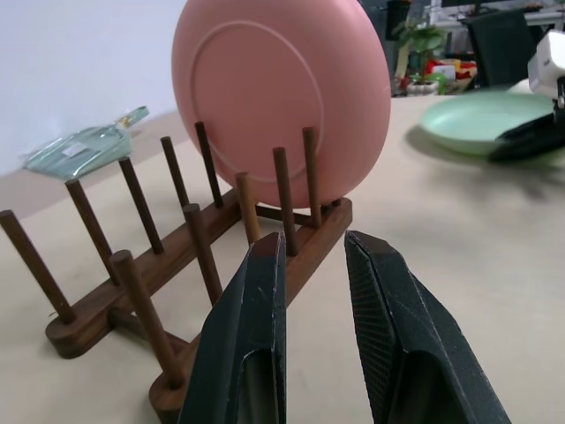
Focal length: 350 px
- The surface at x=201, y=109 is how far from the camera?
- 0.282 meters
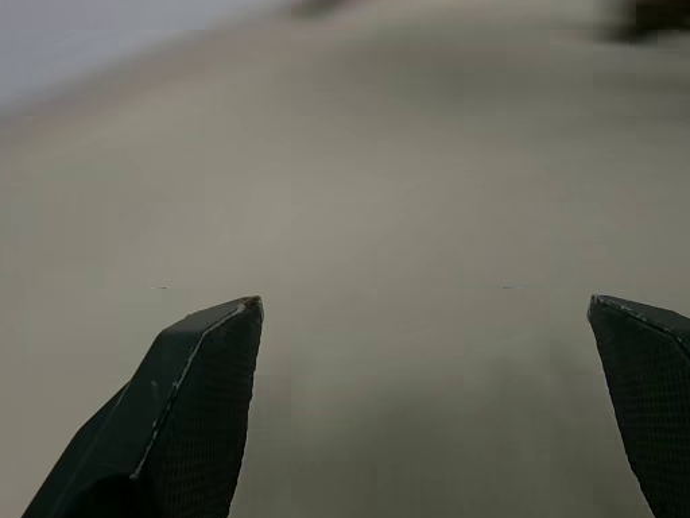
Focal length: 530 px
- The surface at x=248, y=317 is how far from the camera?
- 0.096 meters
